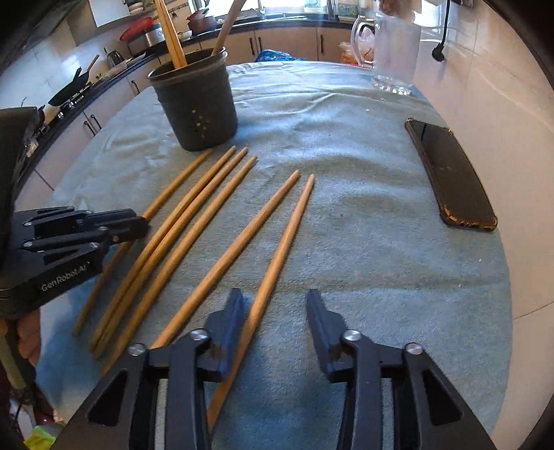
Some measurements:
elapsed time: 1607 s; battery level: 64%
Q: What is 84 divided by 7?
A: 84 divided by 7 is 12.
Q: which is deeper pixel <378, 78> or the spot located at <364, 260>
Tell me briefly.
A: Pixel <378, 78> is more distant.
Q: please estimate depth for pixel <331, 136>
Tell me briefly.
A: 19.9 cm.
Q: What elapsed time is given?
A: The elapsed time is 1607 s.
Q: Distance from the spot located at <364, 260> to pixel <133, 127>? Tell me briefly.
A: roughly 41.0 cm
Q: How far does the camera sit from pixel <386, 189>? Tell me briefly.
A: Its depth is about 16.0 cm.
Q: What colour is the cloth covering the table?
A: The cloth is blue-grey.
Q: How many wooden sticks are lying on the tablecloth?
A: There are five wooden sticks lying on the cloth.
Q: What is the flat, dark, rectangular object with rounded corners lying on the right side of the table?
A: It is a phone.
